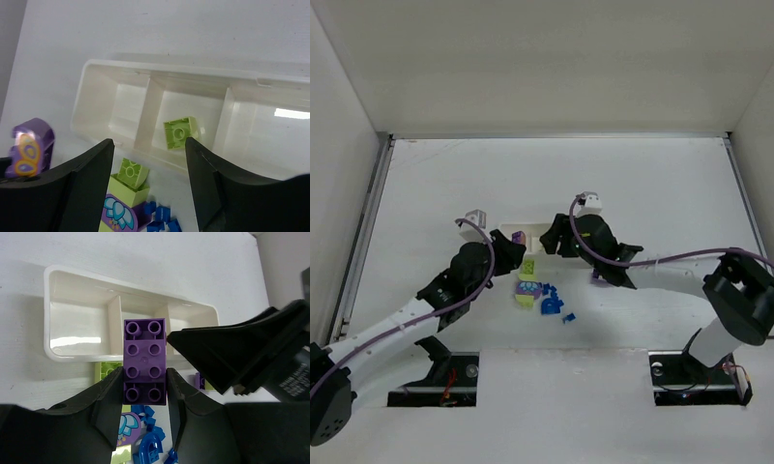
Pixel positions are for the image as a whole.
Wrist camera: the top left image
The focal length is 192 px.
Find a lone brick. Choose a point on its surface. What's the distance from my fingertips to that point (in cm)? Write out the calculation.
Where the fingertips would meet: at (149, 142), depth ≈ 14.9 cm
Lone brick: at (180, 131), depth ≈ 20.8 cm
Forward = object depth - fingertip depth = 20.8 - 14.9 = 5.9 cm
Right of the fingertips ≈ 3.2 cm
Down from the fingertips ≈ -0.4 cm
Total distance = √(forward² + right² + down²) = √(5.9² + 3.2² + (-0.4)²) = 6.7 cm
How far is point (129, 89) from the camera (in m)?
0.274
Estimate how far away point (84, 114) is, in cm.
25.2
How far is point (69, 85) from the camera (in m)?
0.356
